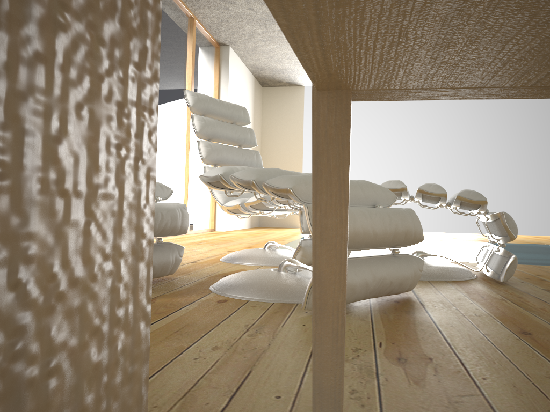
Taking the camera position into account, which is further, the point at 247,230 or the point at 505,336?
the point at 247,230

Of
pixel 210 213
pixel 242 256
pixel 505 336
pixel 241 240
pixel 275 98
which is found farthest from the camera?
pixel 275 98

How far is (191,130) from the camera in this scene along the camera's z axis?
5294 millimetres

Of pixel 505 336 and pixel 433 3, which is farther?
pixel 505 336

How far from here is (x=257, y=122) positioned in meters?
7.96

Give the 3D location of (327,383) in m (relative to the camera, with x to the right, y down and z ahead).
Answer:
(0.05, 0.18, 0.44)

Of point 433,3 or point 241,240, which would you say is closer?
point 433,3

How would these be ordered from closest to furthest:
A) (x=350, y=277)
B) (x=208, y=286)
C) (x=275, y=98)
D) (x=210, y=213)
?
(x=350, y=277) < (x=208, y=286) < (x=210, y=213) < (x=275, y=98)

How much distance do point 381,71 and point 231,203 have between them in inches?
85.5

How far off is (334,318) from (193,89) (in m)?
5.15

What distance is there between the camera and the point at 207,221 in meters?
5.95

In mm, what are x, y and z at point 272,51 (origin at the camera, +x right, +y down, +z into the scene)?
(-40, -1907, 6479)

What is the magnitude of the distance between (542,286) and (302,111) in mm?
6529

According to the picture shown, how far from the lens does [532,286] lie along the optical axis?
1938 mm

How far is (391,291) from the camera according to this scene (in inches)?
59.0

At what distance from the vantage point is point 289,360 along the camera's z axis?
0.89 metres

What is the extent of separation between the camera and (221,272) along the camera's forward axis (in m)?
2.13

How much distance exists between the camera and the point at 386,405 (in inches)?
27.3

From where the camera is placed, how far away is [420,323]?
122 centimetres

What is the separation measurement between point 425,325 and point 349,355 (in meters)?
0.35

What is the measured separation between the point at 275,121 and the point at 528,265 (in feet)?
19.4

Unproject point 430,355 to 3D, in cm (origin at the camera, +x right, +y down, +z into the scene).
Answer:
(31, 33, 94)

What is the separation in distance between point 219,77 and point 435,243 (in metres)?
3.46
